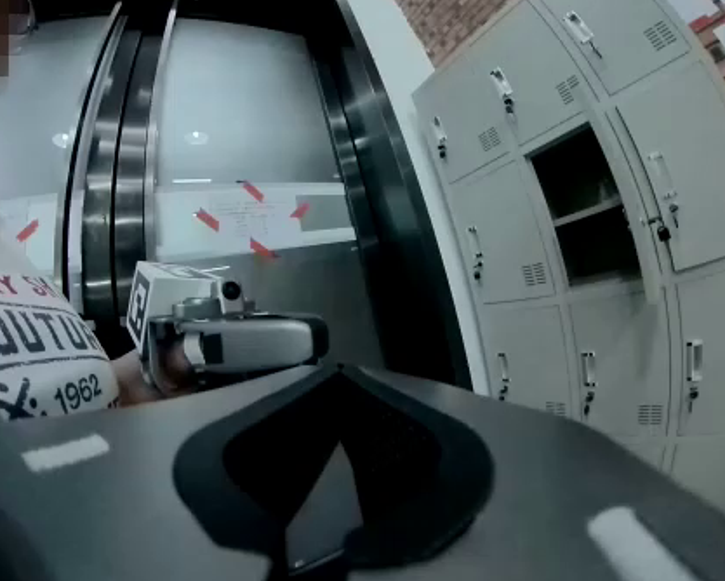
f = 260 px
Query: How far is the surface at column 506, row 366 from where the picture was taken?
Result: About 86.7 cm from the camera.
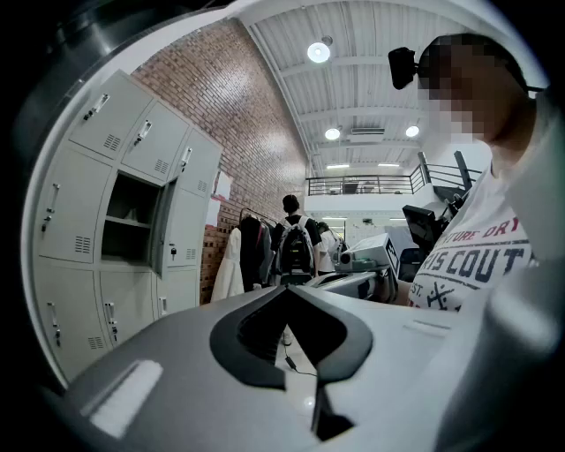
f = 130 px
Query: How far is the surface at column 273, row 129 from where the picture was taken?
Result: About 260.8 cm from the camera.
